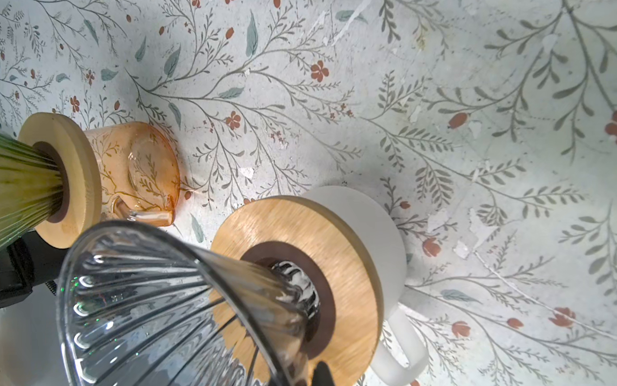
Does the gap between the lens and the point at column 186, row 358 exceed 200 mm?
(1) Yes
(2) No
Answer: 2
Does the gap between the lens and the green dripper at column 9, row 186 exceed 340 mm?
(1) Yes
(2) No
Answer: 2
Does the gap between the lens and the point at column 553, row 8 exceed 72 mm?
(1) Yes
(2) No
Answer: 1
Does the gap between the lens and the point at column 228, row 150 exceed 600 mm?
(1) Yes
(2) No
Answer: 2
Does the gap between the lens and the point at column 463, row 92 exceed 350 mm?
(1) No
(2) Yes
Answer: 1
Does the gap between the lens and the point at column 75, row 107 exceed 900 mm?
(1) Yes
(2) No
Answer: 2
